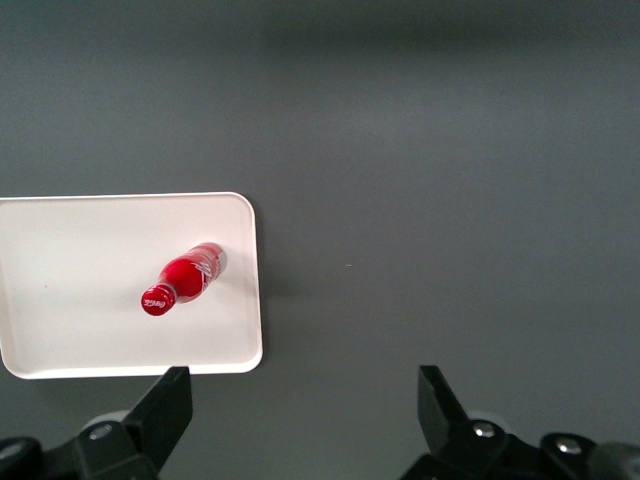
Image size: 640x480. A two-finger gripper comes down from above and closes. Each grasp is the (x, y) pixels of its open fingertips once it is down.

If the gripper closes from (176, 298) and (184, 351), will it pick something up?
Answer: No

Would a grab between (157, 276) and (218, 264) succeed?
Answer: No

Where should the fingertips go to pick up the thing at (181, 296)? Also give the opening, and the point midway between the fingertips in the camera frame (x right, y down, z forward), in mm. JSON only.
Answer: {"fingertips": [[155, 270], [188, 307]], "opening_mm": 51, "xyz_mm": [-158, 50, 398]}

